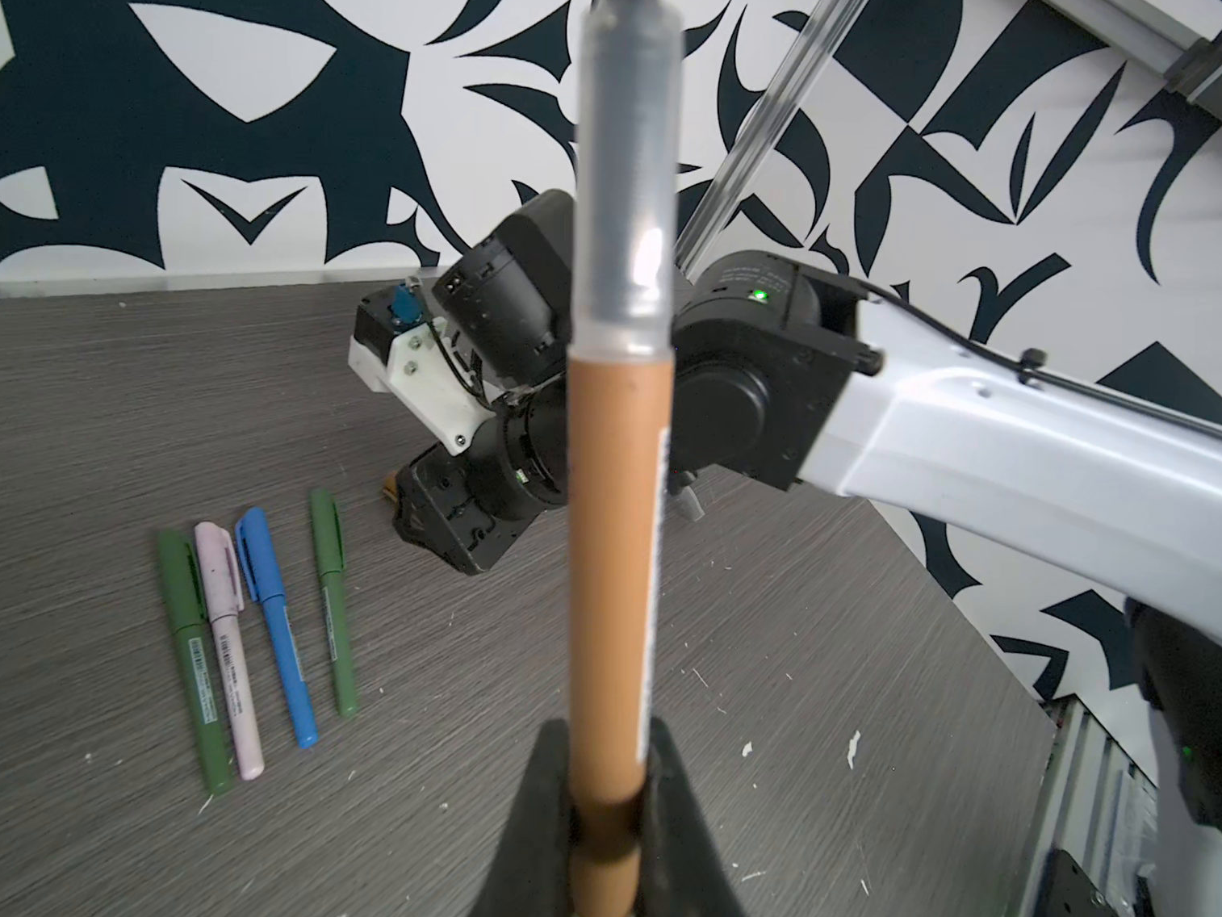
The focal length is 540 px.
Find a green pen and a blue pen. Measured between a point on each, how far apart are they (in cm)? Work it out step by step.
Green pen: pixel (178, 562), depth ≈ 30.9 cm
Blue pen: pixel (253, 542), depth ≈ 32.9 cm
Difference in the image plane ≈ 3.1 cm
Depth difference = 32.9 - 30.9 = 2.0 cm
Straight-line distance = √(difference in the image plane² + depth difference²) = √(3.1² + 2.0²) = 3.7 cm
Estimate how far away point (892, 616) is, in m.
0.572
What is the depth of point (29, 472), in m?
0.309
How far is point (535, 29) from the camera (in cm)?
47.6
